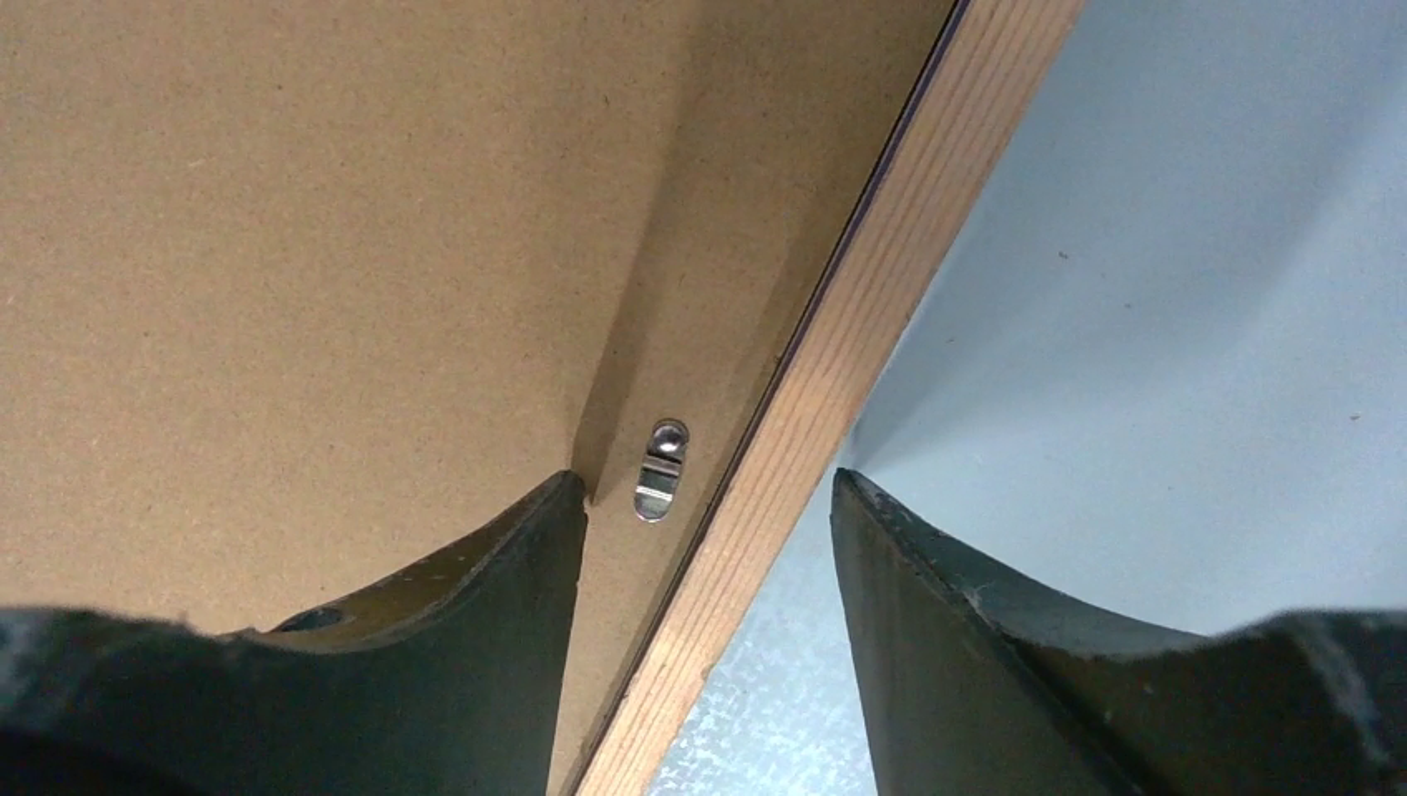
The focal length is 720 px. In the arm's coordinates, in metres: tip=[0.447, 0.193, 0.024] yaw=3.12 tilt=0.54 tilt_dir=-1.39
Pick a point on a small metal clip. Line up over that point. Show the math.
Small metal clip: at (661, 468)
Going straight down, the gripper lands at: (706, 483)
Gap right in the image ≈ -0.008 m
Gap up in the image ≈ 0.006 m
Image right, in the arm's axes = (cos(yaw), sin(yaw)) = (cos(3.12), sin(3.12)) = (-1.000, 0.022)
Image up, in the arm's axes = (-sin(yaw), cos(yaw)) = (-0.022, -1.000)
Move = gap right × image right + gap up × image up = -0.008 × (-1.000, 0.022) + 0.006 × (-0.022, -1.000) = (0.008, -0.006) m
New position = tip + move = (0.447, 0.193) + (0.008, -0.006) = (0.455, 0.187) m
Length of the move = √(0.008² + (-0.006)²) = 0.010 m
Lined up to begin with (within 0.02 m)? 0.010 < 0.02, so yes
